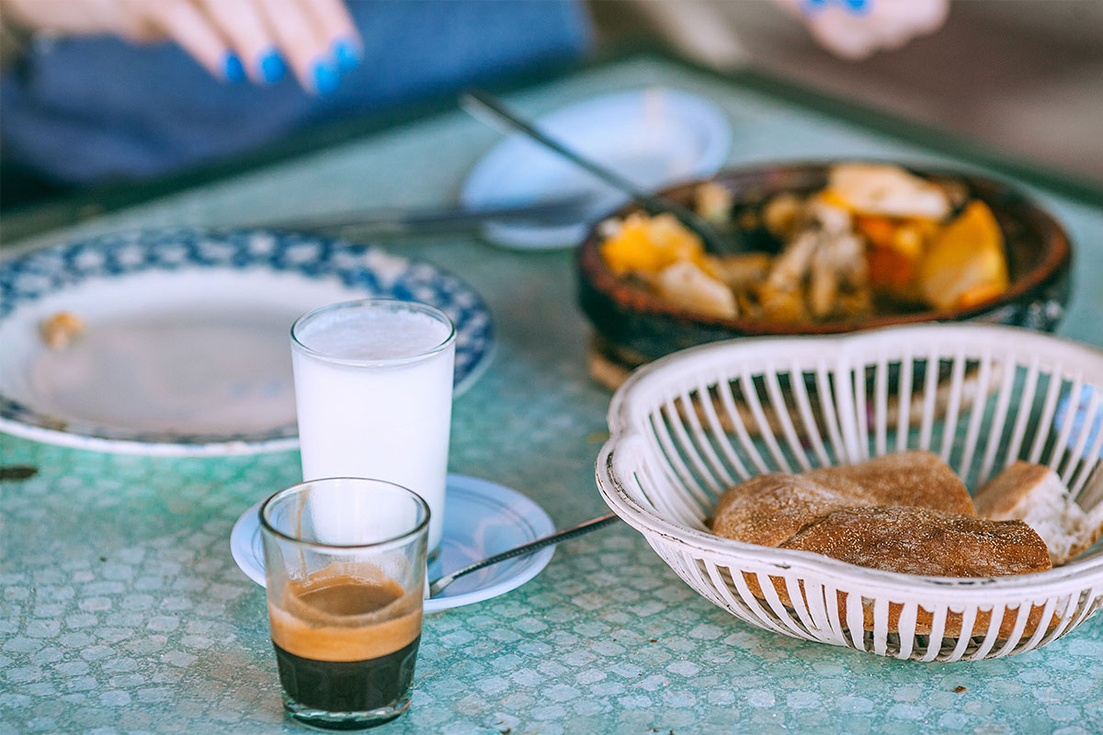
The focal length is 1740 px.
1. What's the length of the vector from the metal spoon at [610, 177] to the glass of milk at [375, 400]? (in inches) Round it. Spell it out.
Twelve inches.
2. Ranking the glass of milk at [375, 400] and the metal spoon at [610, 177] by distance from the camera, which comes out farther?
The metal spoon.
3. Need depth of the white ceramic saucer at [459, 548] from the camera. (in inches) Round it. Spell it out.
Twenty-six inches.
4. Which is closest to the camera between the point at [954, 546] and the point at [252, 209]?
The point at [954, 546].
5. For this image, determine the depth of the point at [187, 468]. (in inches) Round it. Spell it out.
Twenty-nine inches.
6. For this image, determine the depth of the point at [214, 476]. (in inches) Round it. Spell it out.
Twenty-nine inches.
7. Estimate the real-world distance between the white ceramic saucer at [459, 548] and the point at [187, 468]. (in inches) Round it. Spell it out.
Five inches.
